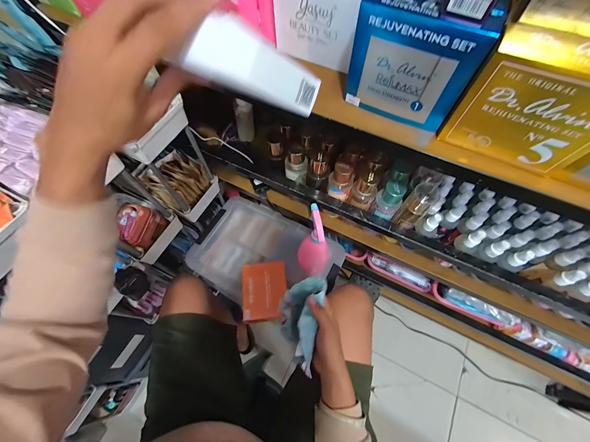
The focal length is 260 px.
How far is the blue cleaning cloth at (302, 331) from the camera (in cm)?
43.5
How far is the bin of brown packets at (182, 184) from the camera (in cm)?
66.4
